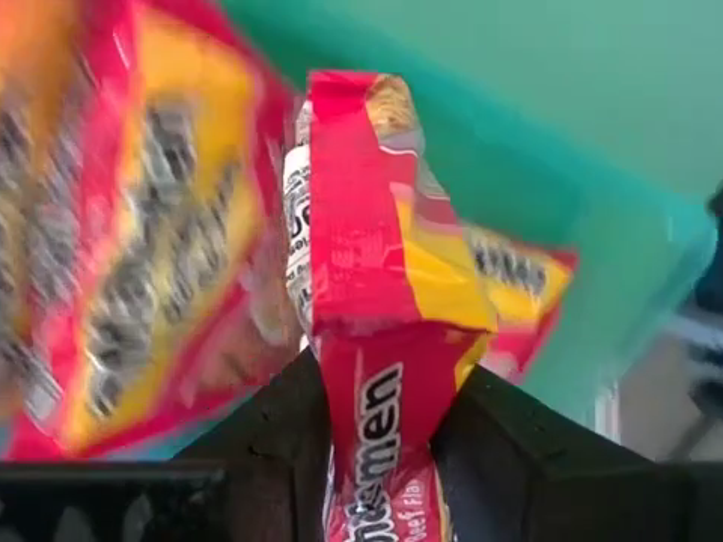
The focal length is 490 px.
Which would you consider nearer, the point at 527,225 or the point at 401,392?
the point at 401,392

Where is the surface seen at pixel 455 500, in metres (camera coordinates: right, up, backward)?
(0.016, -0.040, -0.085)

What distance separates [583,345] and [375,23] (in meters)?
0.20

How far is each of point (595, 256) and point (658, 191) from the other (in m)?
0.04

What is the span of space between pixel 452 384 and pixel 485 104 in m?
0.16

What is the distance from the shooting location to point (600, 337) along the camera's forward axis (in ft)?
0.89

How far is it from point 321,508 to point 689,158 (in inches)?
9.52

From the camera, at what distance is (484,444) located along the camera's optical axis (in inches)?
2.84

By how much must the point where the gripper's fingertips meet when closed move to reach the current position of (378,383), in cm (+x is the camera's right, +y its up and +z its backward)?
(-0.1, 0.4, 3.8)

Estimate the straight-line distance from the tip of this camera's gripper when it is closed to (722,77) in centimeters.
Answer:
22.0

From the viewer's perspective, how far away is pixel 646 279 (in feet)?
0.85

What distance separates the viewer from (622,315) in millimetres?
267

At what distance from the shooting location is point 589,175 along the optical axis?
0.755 ft

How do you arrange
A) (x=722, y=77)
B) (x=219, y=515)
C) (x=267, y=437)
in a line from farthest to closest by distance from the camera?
(x=722, y=77)
(x=267, y=437)
(x=219, y=515)

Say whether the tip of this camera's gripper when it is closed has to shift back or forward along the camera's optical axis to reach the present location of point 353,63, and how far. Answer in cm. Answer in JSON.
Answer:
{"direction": "forward", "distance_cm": 7.7}

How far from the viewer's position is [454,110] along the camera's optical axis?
0.668ft

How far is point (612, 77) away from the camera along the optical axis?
8.44 inches

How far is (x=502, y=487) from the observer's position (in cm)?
6.6

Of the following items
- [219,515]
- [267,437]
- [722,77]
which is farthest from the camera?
[722,77]

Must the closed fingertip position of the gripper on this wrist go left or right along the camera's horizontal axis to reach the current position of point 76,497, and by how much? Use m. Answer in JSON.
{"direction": "left", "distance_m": 0.025}

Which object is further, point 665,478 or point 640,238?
point 640,238

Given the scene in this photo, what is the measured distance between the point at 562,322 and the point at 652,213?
0.225 ft

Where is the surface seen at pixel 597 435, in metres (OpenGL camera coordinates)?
(0.031, -0.022, -0.066)

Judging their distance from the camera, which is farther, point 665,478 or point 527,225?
point 527,225

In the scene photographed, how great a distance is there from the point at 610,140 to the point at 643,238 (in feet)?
0.18

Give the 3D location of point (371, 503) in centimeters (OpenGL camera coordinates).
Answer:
(0.2, -4.3, -9.0)

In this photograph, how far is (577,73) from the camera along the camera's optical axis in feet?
0.69
